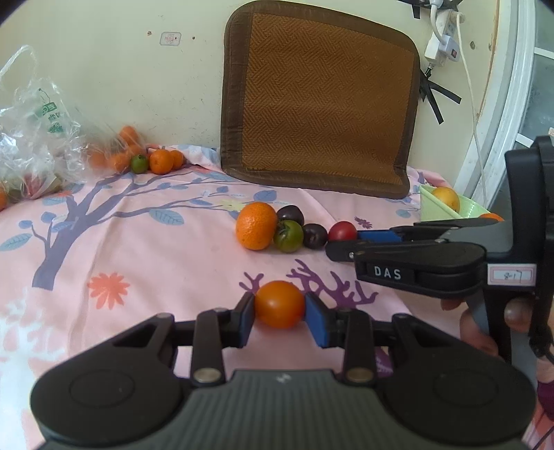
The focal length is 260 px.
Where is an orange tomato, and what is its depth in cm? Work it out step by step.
Pixel: (279, 304)
Edges: (279, 280), (279, 329)
Size in pixels = 329 − 280 = 49 px
Actual size ≈ 2.9 cm
Distance from the camera = focal length × actual size / size in pixels = 260 × 2.9 / 49 = 15.4 cm
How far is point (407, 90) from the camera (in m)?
0.416
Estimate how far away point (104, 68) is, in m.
0.282
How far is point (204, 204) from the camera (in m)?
0.281
